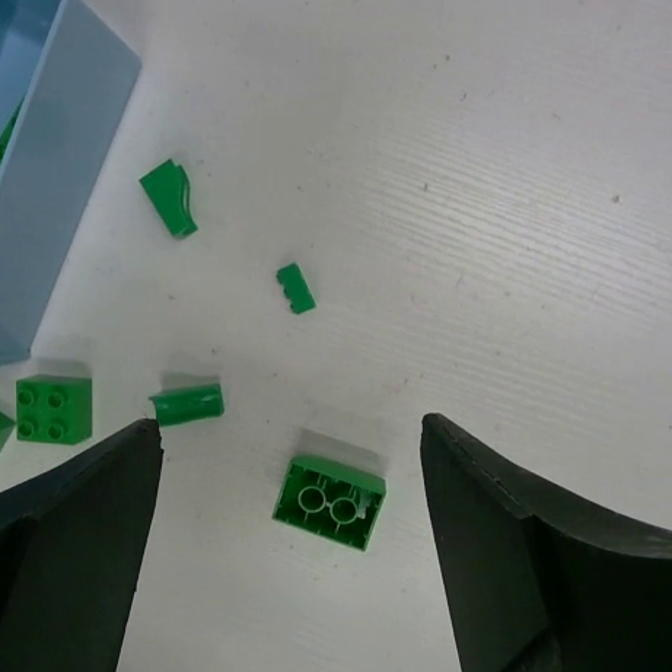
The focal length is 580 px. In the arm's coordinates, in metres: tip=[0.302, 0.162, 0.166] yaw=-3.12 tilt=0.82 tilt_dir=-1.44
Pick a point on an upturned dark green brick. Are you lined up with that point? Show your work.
Upturned dark green brick: at (328, 500)
Going straight down, the gripper lands at: (332, 376)
Offset right in the image: about 0.000 m
Offset up in the image: about -0.059 m
Image right, in the arm's axes = (cos(yaw), sin(yaw)) = (cos(-3.12), sin(-3.12)) = (-1.000, -0.022)
Image up, in the arm's axes = (-sin(yaw), cos(yaw)) = (0.022, -1.000)
Move = offset right * image right + offset up * image up = 0.000 * (-1.000, -0.022) + (-0.059) * (0.022, -1.000) = (-0.001, 0.059) m
Goal = tip + move = (0.302, 0.162) + (-0.001, 0.059) = (0.301, 0.221) m
Length of the move = sqrt((-0.001)^2 + 0.059^2) = 0.059 m
Lined up (within 0.02 m)? 0.059 >= 0.02, so no
